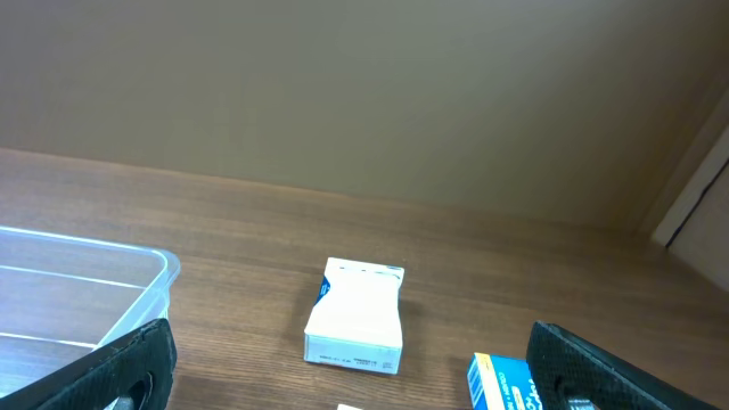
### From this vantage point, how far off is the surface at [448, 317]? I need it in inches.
Close to 15.3 inches.

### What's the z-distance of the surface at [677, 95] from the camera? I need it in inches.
Roughly 21.0 inches from the viewpoint.

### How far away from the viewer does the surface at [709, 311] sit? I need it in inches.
Estimated at 18.7 inches.

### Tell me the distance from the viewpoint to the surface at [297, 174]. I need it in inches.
It's roughly 23.5 inches from the lens.

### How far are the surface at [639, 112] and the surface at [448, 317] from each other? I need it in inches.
17.3 inches

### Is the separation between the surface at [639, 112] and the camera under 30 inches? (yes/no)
Yes.

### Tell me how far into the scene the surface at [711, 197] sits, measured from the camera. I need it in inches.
Its depth is about 22.9 inches.

